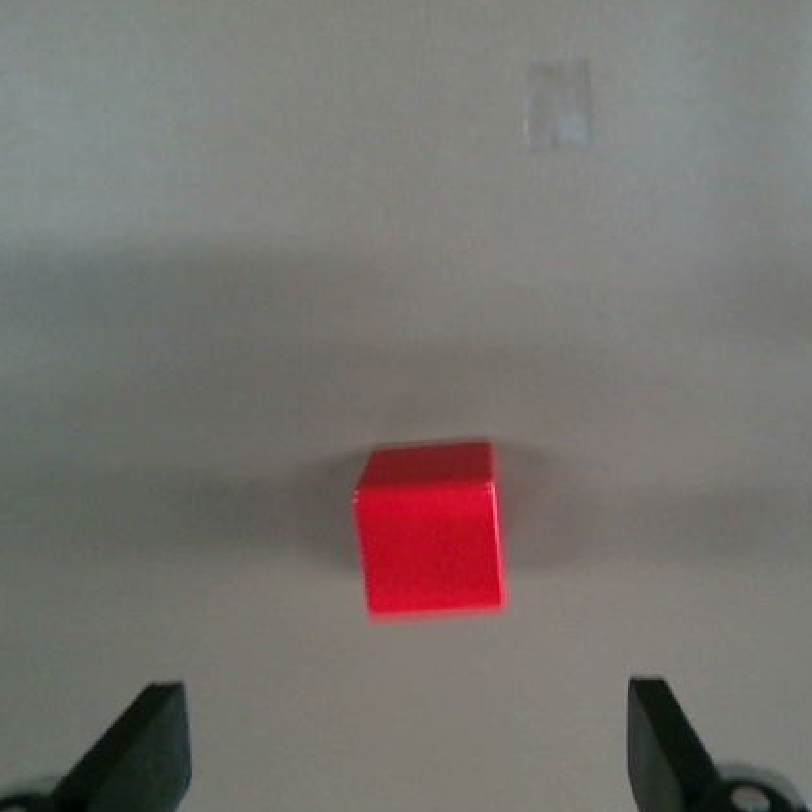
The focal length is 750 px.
Operator: Say whether the red block seen at (425, 500) is less than 50 mm from the pincer tips. Reply YES or NO.
Robot: NO
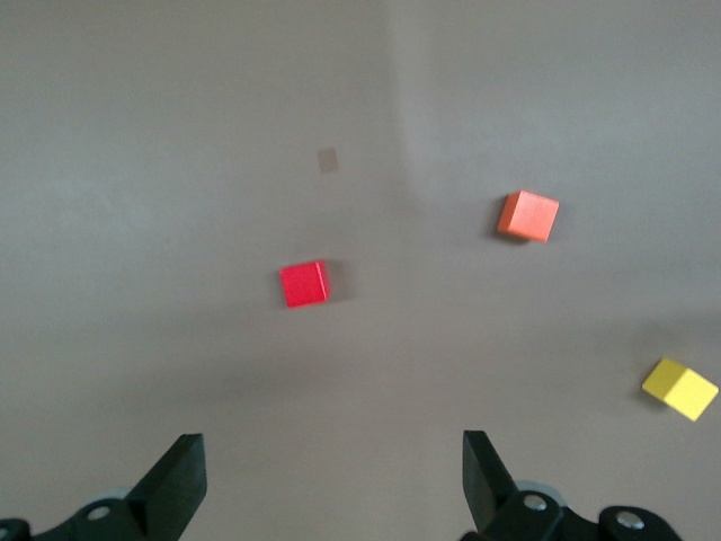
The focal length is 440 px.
Operator: Say whether the red block seen at (306, 286) is less than 200 mm from the pincer tips. Reply YES or NO.
Robot: NO
